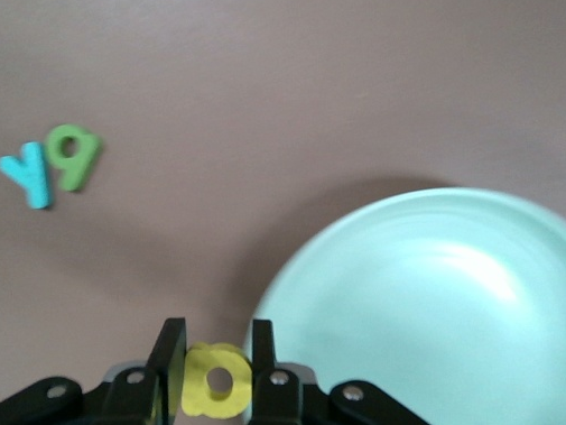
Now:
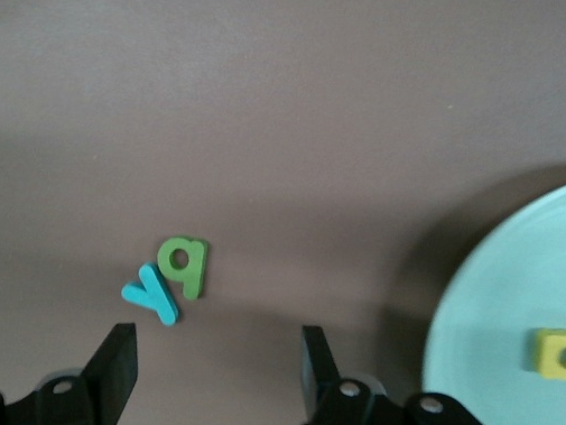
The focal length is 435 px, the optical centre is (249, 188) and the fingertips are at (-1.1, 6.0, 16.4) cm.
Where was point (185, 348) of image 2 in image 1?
[44, 236]
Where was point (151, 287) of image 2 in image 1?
[31, 165]
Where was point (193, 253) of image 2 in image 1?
[84, 146]
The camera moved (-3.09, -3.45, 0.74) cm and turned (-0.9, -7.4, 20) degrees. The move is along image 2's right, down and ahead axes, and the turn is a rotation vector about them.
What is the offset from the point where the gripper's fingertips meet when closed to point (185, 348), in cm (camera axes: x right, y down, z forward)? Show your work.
Match in image 1: (44, 236)
Lens distortion: small
Corrected for the turn = (44, 236) rotated by (0.9, 7.4, -20) degrees = (134, 282)
Disparity in y = 282 - 348 = -66 px
Pixels from centre = 282 - 188 = 94 px
Depth = (focal length × move down - pixels from centre × move ahead) / disparity = (435 × (-3.45) - 94 × 0.74) / (-66) = (-1500.75 - 69.56) / (-66) = -1570.31 / (-66) = 23.8 cm
Right of the camera = (x - centre x) × depth / focal length = (185 - 249) × 23.8 / 435 = -3.5 cm
Down from the camera = (y - centre y) × depth / focal length = (348 - 188) × 23.8 / 435 = 8.8 cm
From the fingertips = (right, down, depth) - fingertips = (-3.5, 8.8, 23.8) - (-1.1, 6.0, 16.4) = (-2.4, 2.8, 7.4) cm
If I closed now, would that point be between the fingertips? no
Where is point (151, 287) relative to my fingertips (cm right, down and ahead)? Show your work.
Match in image 1: (31, 165)
Lens distortion: small
Corrected for the turn = (31, 165) rotated by (0.9, 7.4, -20) degrees = (100, 222)
Disparity in y = 222 - 287 = -65 px
Pixels from centre = 222 - 188 = 34 px
Depth = (focal length × move down - pixels from centre × move ahead) / disparity = (435 × (-3.45) - 34 × 0.74) / (-65) = (-1500.75 - 25.16) / (-65) = -1525.91 / (-65) = 23.5 cm
Right of the camera = (x - centre x) × depth / focal length = (151 - 249) × 23.5 / 435 = -5.3 cm
Down from the camera = (y - centre y) × depth / focal length = (287 - 188) × 23.5 / 435 = 5.3 cm
From the fingertips = (right, down, depth) - fingertips = (-5.3, 5.3, 23.5) - (-1.1, 6.0, 16.4) = (-4.2, -0.7, 7.1) cm
If I closed now, would that point be between the fingertips? no
